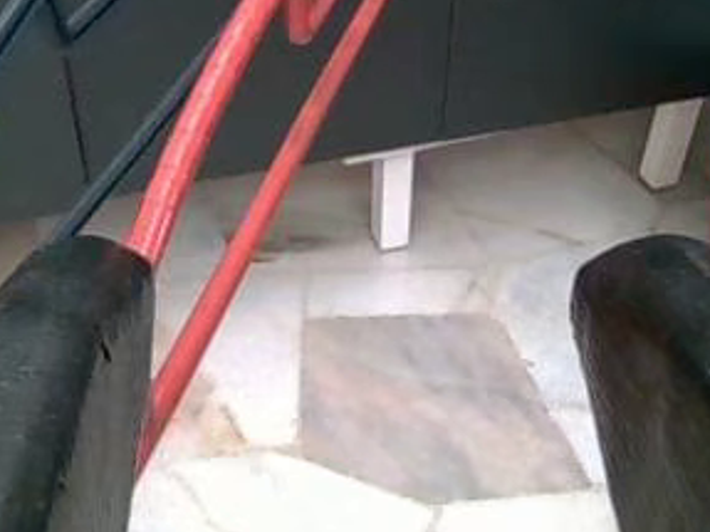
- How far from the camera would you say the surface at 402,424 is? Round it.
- Its depth is about 1.07 meters.
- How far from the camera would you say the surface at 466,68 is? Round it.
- Its depth is about 1.01 meters.
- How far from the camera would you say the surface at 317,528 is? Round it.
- Its depth is about 0.98 meters.
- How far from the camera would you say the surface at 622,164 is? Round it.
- Its depth is about 1.42 meters.
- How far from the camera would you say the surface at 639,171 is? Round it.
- Its depth is about 1.39 meters.
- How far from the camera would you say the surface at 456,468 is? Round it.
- Its depth is about 1.04 meters.
